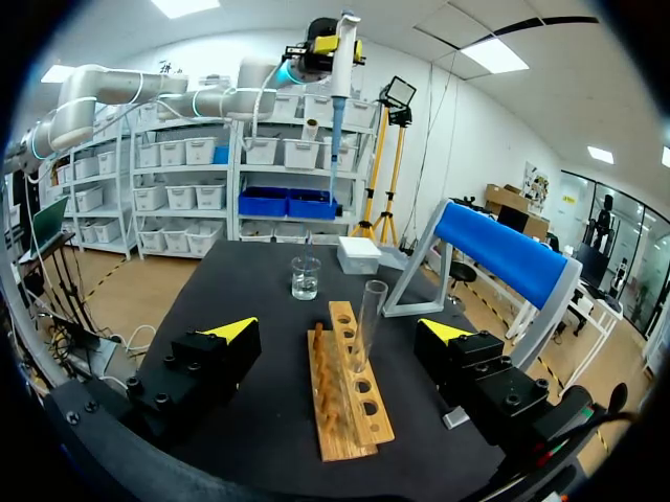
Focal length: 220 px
**Question:** What distance is the surface at 223,284 from the camera at (millimetres)?
**Answer:** 482

**Question:** Does the camera see the surface at 289,232 from a shorter distance than the surface at 310,299?
**Answer:** No.

**Question:** which is deeper the surface at 433,401 or the surface at 184,218
**Answer:** surface at 184,218

**Question:** What's the z-distance of the surface at 250,311 from the camera (millimetres)?
**Answer:** 419

